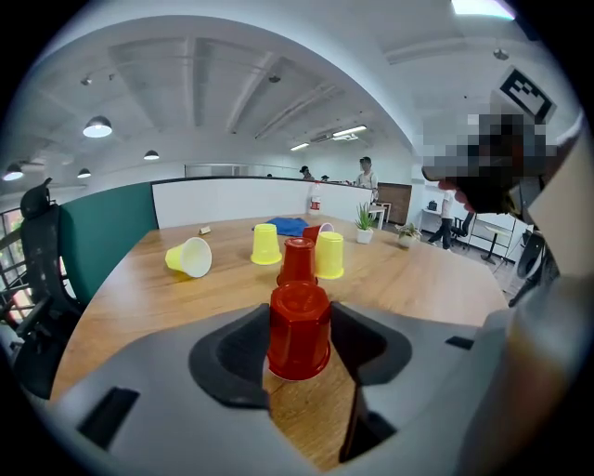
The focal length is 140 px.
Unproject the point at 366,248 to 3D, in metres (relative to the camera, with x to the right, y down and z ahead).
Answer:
(0.212, 0.036, 0.408)

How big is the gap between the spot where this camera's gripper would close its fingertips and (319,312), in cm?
1.4

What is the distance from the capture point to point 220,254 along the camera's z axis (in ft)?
1.070

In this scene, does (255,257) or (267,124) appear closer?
(255,257)

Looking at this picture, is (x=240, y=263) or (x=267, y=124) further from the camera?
(x=267, y=124)

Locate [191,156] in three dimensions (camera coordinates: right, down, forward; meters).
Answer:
(-3.617, -2.748, 3.716)

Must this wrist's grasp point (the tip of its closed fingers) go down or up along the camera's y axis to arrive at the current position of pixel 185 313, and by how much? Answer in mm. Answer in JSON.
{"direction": "down", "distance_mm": 54}

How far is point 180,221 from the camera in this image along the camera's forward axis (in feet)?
1.769

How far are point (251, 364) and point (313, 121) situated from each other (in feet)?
17.042

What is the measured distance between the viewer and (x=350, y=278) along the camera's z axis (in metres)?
0.261

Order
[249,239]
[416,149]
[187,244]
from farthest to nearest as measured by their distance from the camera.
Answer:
[416,149]
[249,239]
[187,244]

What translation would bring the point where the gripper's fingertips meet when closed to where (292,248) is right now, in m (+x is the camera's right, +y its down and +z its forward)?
(-0.015, -0.036, 0.096)

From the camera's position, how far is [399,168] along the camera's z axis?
3.560 meters

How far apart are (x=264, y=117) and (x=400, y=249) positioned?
5.100 meters

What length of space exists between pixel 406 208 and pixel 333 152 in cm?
329.1

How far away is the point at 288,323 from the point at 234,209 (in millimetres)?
699

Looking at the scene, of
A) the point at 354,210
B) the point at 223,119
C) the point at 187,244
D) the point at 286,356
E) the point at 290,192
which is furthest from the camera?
the point at 223,119

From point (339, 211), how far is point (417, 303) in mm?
1018

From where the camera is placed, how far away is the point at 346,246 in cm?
41.7

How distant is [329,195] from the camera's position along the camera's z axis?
101.7 cm

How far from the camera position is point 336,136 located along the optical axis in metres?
3.848

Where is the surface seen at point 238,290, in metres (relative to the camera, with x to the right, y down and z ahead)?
(-0.098, 0.088, 0.213)

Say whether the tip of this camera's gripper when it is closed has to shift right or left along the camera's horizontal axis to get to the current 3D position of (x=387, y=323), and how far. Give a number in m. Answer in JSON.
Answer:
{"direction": "right", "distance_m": 0.037}

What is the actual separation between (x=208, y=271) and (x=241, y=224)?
38.3cm

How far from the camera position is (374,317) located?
0.066 m

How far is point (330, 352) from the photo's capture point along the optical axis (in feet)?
0.405
